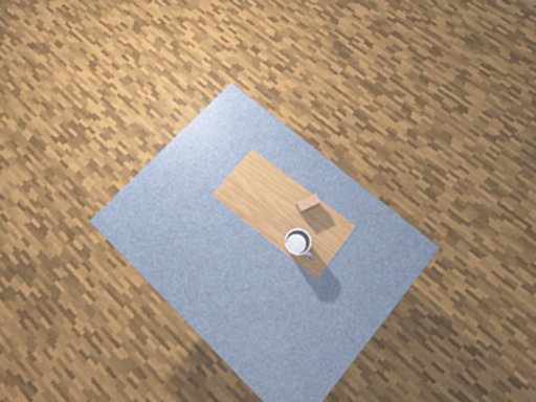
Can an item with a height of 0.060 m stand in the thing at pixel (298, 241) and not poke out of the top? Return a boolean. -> true
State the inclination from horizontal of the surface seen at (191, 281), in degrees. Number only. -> 0
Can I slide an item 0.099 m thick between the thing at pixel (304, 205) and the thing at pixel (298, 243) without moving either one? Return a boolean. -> false
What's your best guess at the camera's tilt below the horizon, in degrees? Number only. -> 77
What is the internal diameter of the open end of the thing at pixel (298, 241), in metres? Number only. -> 0.076
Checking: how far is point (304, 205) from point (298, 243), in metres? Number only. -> 0.134
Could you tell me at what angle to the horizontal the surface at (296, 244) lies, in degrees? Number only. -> 0
